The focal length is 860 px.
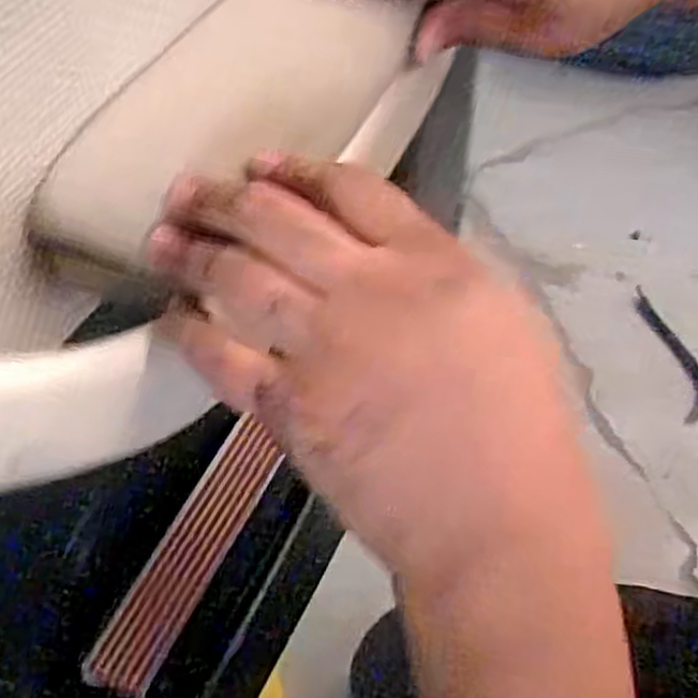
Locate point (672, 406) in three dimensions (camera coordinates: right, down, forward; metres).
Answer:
(0.445, 0.079, 1.182)

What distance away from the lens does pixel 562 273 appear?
136.6 cm

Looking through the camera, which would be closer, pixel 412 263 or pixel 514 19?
pixel 412 263

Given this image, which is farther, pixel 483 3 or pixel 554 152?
pixel 554 152

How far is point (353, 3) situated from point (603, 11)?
0.113 m

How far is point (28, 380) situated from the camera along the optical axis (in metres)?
0.243

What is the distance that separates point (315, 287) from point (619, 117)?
1416 mm

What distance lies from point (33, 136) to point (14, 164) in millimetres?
14

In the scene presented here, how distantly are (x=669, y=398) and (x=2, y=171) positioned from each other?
1.063m

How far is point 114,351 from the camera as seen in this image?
276mm

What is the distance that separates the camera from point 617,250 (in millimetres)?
1377

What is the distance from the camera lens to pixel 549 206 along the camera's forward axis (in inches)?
56.59

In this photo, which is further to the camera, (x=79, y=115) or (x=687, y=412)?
(x=687, y=412)

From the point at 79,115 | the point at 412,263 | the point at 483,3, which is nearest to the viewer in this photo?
the point at 412,263

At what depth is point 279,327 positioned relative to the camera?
25.5 centimetres

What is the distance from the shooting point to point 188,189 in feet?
0.995

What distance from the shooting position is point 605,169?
146.9 centimetres

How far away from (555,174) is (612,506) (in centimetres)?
62.5

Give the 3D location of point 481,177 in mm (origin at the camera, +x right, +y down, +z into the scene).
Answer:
(229, -295, 1480)

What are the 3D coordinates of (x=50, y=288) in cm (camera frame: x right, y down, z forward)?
(-12.0, -2.4, 34.7)

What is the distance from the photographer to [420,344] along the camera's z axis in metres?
0.254

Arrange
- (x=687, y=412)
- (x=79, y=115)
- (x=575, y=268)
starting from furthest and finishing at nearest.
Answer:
(x=575, y=268)
(x=687, y=412)
(x=79, y=115)

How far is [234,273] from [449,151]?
1281mm
